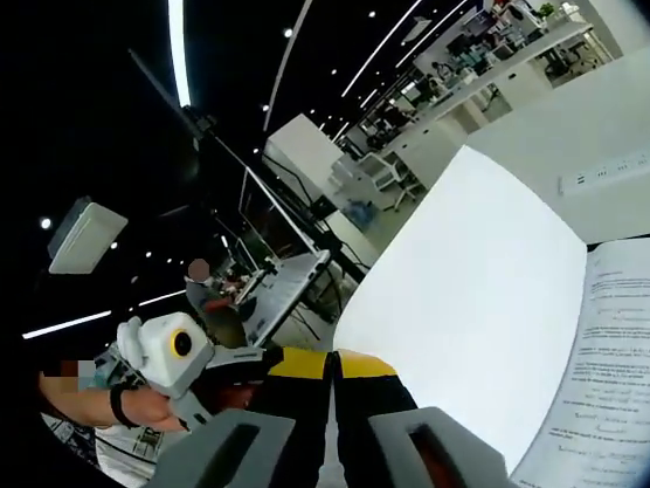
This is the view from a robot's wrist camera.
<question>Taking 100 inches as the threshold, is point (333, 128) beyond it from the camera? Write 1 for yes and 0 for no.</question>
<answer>1</answer>
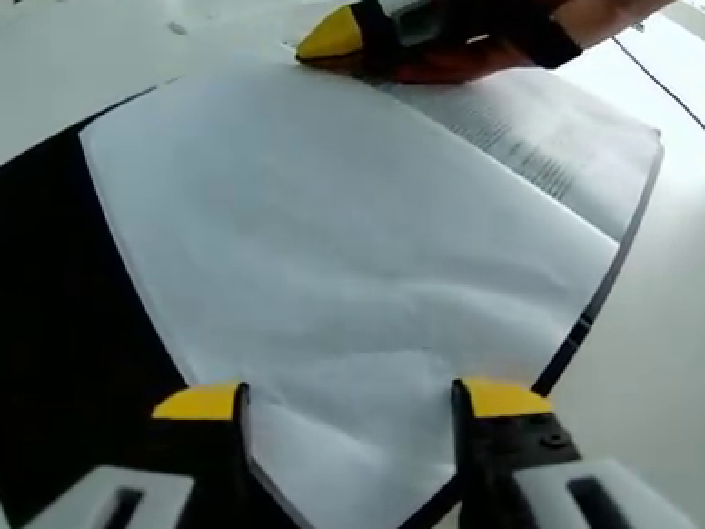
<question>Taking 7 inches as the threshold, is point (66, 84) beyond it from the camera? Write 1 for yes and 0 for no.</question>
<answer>1</answer>
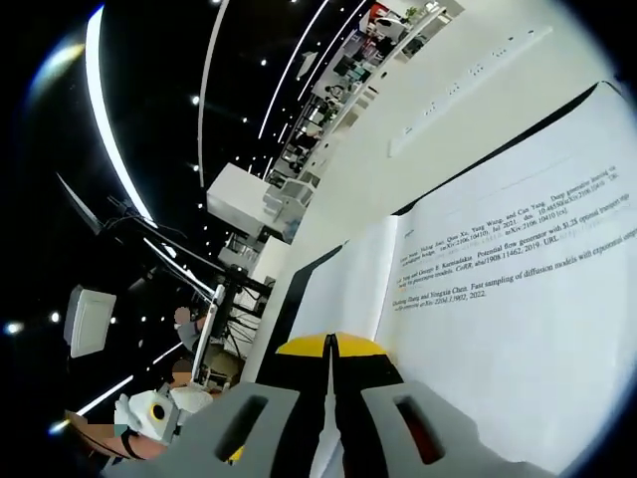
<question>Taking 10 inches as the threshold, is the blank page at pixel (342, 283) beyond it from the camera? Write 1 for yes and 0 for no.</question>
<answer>0</answer>
